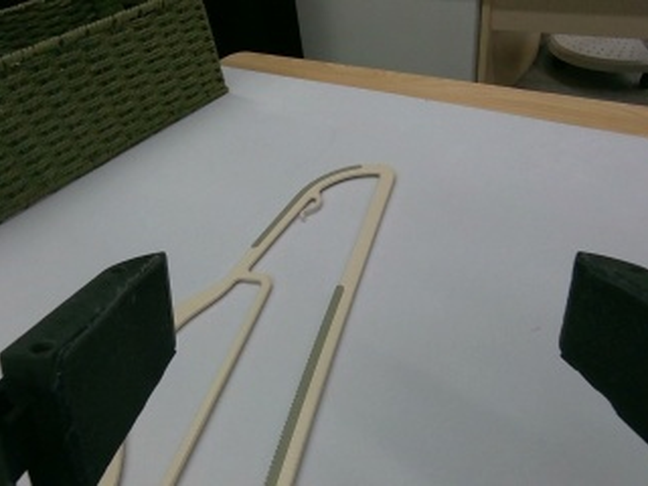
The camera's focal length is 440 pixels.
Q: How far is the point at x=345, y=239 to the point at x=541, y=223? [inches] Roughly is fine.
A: 5 inches.
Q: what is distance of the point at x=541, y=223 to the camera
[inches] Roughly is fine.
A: 11 inches.
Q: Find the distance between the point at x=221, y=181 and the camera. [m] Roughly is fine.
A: 0.39 meters.
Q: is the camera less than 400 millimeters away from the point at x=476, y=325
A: Yes.
